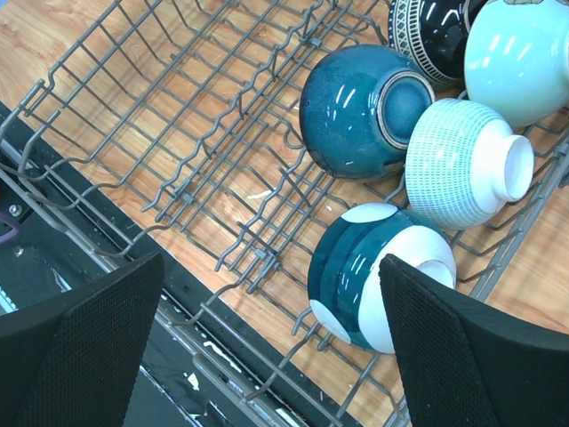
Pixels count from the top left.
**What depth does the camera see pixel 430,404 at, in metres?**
0.098

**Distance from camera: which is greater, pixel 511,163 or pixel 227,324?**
pixel 227,324

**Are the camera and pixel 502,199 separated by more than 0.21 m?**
yes

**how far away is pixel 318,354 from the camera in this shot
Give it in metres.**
0.343

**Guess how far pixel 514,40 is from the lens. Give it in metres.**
0.293

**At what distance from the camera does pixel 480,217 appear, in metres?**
0.295

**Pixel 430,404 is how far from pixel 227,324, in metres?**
0.284

